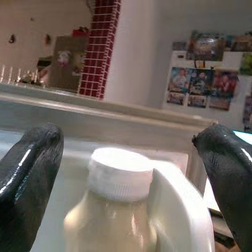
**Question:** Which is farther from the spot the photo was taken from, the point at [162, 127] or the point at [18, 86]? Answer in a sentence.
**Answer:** Depth comparison of the point at [162, 127] and the point at [18, 86]: the farther is the point at [162, 127].

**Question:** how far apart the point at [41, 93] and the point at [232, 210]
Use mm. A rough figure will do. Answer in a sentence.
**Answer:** The distance of the point at [41, 93] from the point at [232, 210] is about 141 mm.

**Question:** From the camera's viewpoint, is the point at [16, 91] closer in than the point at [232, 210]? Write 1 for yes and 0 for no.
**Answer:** 0

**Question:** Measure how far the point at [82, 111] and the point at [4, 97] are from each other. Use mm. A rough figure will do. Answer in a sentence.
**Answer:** From the point at [82, 111] to the point at [4, 97] it is 57 mm.

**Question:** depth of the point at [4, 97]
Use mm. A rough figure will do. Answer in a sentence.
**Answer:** From where the picture was taken, the point at [4, 97] is about 145 mm away.

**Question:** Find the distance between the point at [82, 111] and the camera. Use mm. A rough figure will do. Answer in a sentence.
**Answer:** Along the camera's viewing axis, the point at [82, 111] is 168 mm out.

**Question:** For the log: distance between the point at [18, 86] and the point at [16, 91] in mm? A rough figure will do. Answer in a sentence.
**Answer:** A string stretched from the point at [18, 86] to the point at [16, 91] would measure 4 mm.

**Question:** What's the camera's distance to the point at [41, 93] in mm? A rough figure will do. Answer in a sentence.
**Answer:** The camera sees the point at [41, 93] at a depth of 158 mm.

